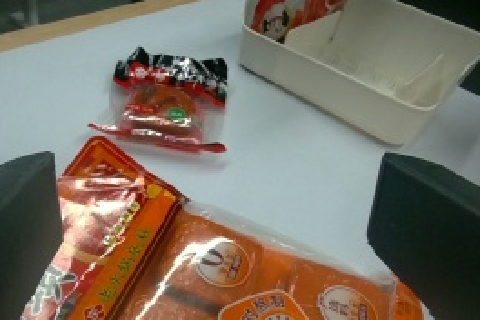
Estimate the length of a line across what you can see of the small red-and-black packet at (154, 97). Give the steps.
Actual size ≈ 10.9 cm
Edges: (114, 92), (224, 107)
Size in the image = √((224 - 114)² + (107 - 92)²) = 111 px
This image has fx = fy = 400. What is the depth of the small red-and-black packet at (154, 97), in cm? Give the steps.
Distance = focal length × actual size / size in the image = 400 × 10.9 / 111 = 39.3 cm
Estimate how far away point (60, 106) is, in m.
0.368
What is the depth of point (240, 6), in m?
0.624
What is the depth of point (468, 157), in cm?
41.3
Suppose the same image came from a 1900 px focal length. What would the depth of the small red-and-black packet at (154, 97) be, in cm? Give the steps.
Distance = focal length × actual size / size in the image = 1900 × 10.9 / 111 = 186.6 cm
